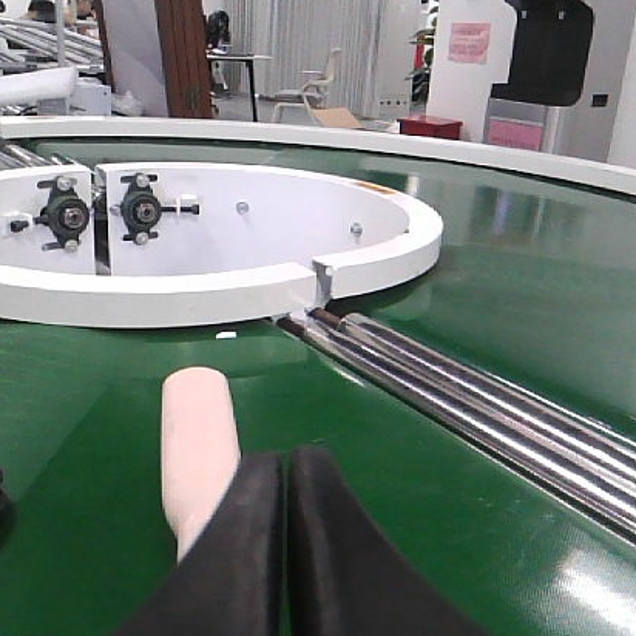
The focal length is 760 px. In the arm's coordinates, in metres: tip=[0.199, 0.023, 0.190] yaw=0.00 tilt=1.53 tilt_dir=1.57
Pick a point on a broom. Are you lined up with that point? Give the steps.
Broom: at (199, 448)
Spot straight below the gripper: (283, 505)
Error right in the image: about -0.030 m
Error up in the image: about 0.210 m
Image right, in the arm's axes = (cos(yaw), sin(yaw)) = (cos(0.00), sin(0.00)) = (1.000, 0.000)
Image up, in the arm's axes = (-sin(yaw), cos(yaw)) = (0.000, 1.000)
Move = error right * image right + error up * image up = -0.030 * (1.000, 0.000) + 0.210 * (0.000, 1.000) = (-0.030, 0.210) m
New position = tip + move = (0.199, 0.023) + (-0.030, 0.210) = (0.169, 0.233) m
Distance to move = sqrt((-0.030)^2 + 0.210^2) = 0.212 m
Lined up (within 0.02 m)? 0.212 >= 0.02, so no
